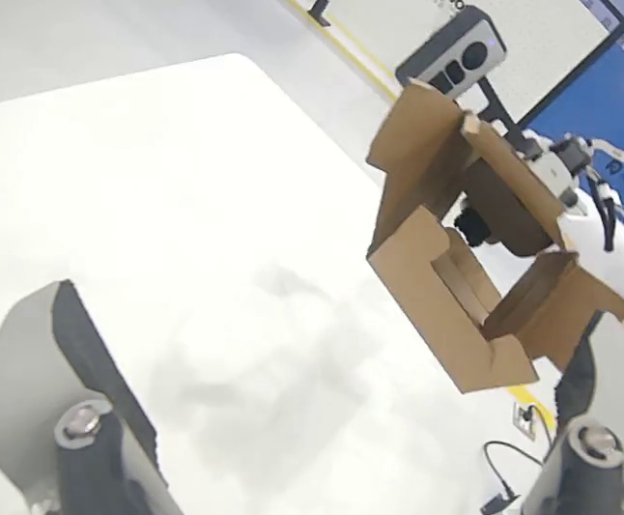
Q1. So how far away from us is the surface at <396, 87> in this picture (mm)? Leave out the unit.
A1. 3101

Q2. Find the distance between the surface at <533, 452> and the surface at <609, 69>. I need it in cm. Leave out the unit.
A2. 218.1

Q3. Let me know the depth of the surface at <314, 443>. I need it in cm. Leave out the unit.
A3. 40.1

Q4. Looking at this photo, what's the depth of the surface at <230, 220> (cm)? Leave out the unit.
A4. 51.1

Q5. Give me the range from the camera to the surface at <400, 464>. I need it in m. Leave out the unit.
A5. 0.445

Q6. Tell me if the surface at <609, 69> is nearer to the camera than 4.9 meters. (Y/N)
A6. Y.

